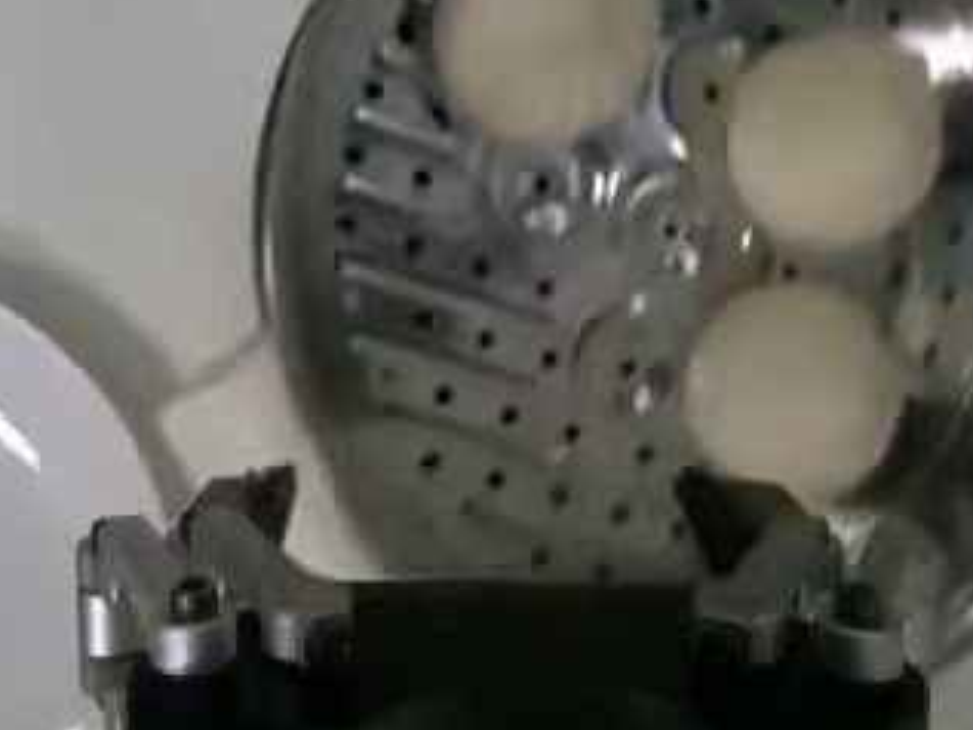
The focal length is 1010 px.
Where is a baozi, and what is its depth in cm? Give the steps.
Location: (787, 384)
Edges: (694, 344), (895, 428)
Apparent size = √((895 - 694)² + (428 - 344)²) = 218 px
True size ≈ 7.4 cm
Distance from the camera = focal length × true size / apparent size = 1010 × 7.4 / 218 = 34.3 cm
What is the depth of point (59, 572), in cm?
45.6
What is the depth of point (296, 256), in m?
0.33
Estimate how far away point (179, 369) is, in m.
0.47
